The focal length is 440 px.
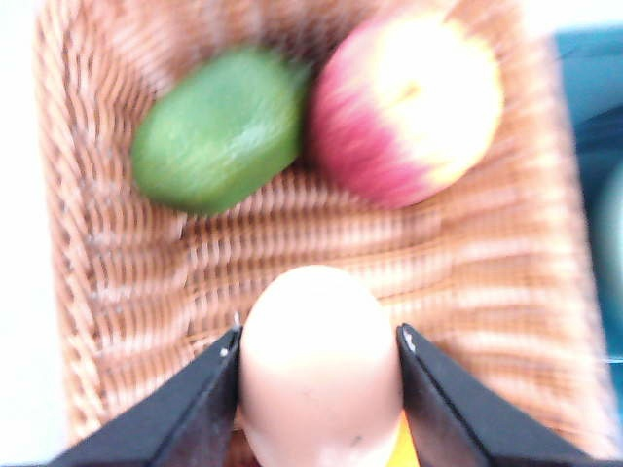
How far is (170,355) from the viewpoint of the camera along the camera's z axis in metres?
0.20

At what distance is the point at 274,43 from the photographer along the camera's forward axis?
21.0cm

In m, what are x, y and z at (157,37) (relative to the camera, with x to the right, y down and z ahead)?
(-0.074, -0.087, 0.198)

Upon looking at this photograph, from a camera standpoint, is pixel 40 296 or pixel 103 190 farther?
pixel 40 296

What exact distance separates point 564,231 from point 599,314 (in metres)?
0.09

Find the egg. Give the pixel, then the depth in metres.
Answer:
(319, 375), 0.096 metres

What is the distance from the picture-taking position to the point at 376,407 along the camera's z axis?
98 mm

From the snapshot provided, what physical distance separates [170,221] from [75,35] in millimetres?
84

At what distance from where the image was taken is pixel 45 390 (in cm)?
21.2

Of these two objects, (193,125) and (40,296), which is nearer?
(193,125)

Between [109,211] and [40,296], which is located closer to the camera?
[109,211]

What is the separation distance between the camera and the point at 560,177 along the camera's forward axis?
182 mm

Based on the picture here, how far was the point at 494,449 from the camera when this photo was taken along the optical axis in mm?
71

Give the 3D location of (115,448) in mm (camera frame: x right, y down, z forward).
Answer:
(-33, 35, 71)

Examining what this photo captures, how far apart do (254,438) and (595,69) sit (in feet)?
0.88

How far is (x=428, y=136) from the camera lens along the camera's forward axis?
16.1 centimetres

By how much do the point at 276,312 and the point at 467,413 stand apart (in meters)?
0.05

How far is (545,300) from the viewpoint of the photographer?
0.18 metres
